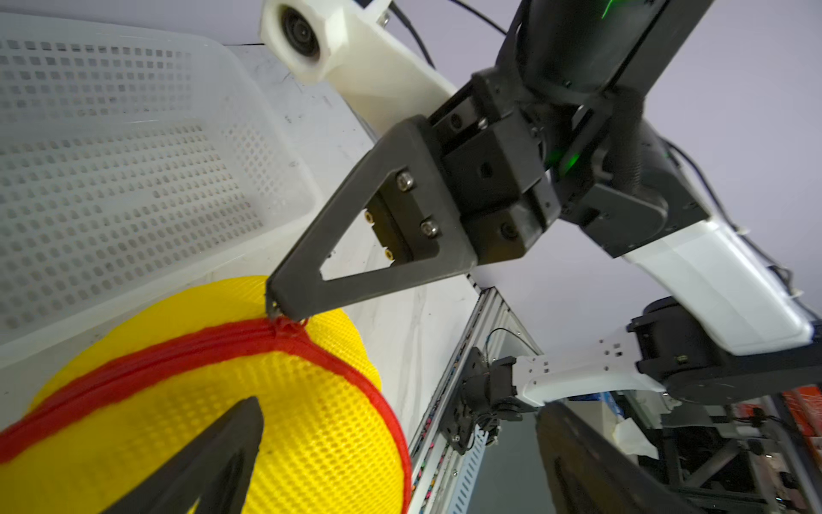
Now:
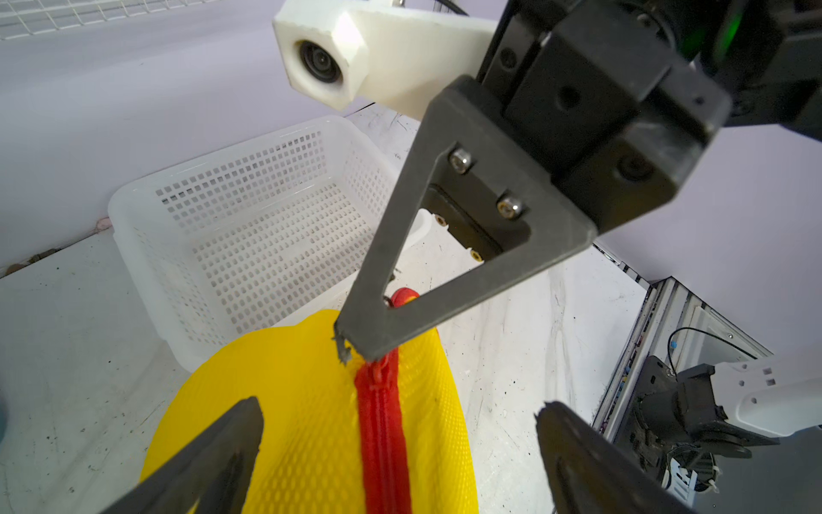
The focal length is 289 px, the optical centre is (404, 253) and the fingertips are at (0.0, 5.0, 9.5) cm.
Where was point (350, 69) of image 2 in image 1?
[330, 57]
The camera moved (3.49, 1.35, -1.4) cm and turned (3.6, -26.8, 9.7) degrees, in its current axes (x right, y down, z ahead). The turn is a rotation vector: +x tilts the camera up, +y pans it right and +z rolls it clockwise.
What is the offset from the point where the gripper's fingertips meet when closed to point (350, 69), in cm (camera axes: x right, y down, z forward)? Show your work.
Same point in image 1: (330, 57)
Lens distortion: small
Without the rotation = (330, 57) rotated by (-3.6, 26.8, -9.7) degrees = (439, 91)
Disparity in x = 439 − 350 = 89 px
Pixels from centre = 439 − 404 = 35 px
Depth = (focal length × move right − pixels from centre × move ahead) / disparity = (289 × 3.49 − 35 × (-1.4)) / 89 = (1008.61 − (-49)) / 89 = 1057.61 / 89 = 11.9 cm
Right of the camera ≈ -2.2 cm
Down from the camera ≈ -7.1 cm
From the fingertips = (right, down, depth) − fingertips = (-2.2, -7.1, 11.9) − (0.0, 5.0, 9.5) = (-2.2, -12.1, 2.4) cm
If I closed now, would that point be between the fingertips? no
